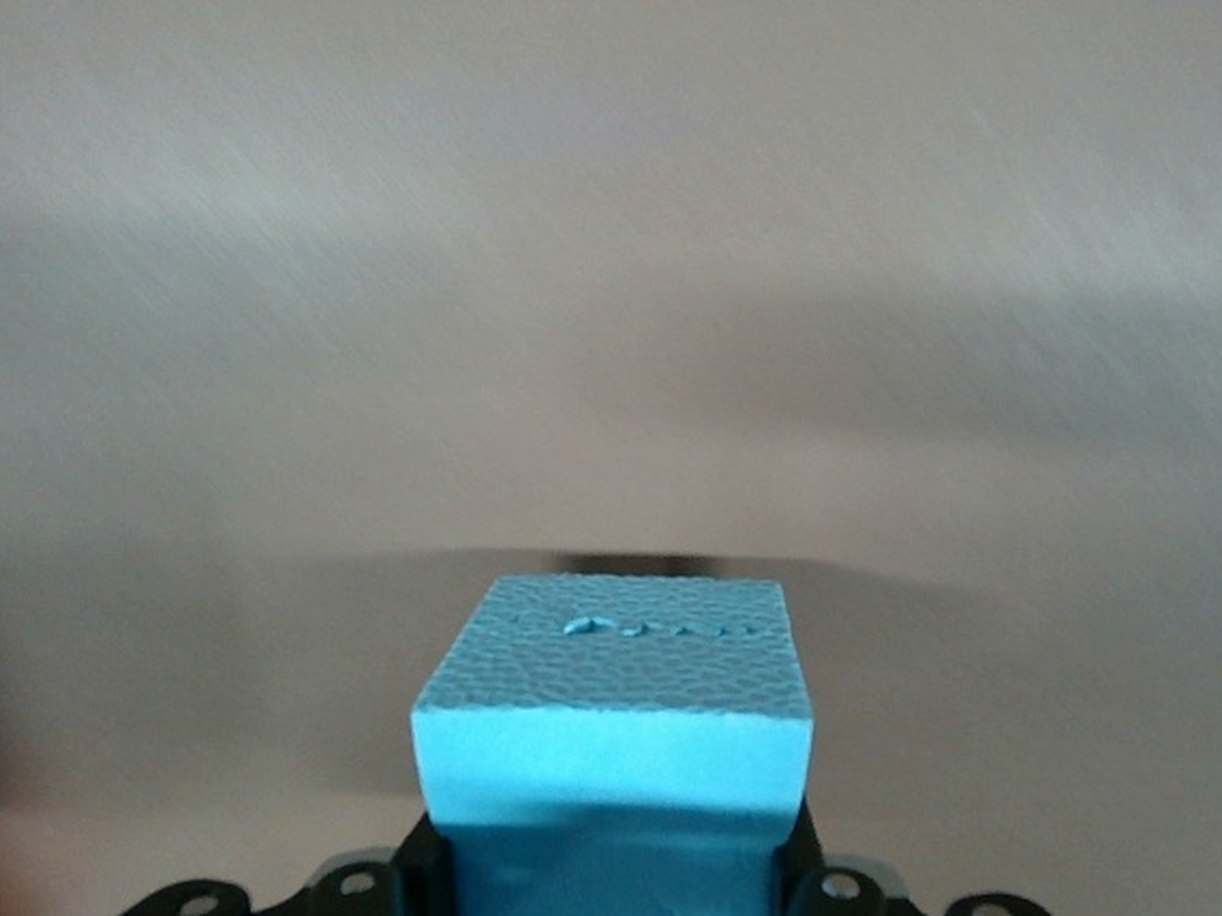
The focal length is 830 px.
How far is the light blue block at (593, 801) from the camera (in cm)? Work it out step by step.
True size ≈ 5.7 cm
Endpoints: (426, 801), (799, 801)
Size in the image = 799 − 426 = 373 px
Distance from the camera = focal length × true size / size in the image = 830 × 5.7 / 373 = 12.7 cm
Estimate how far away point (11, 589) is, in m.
0.20
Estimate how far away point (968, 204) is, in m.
0.18
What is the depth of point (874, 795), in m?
0.21
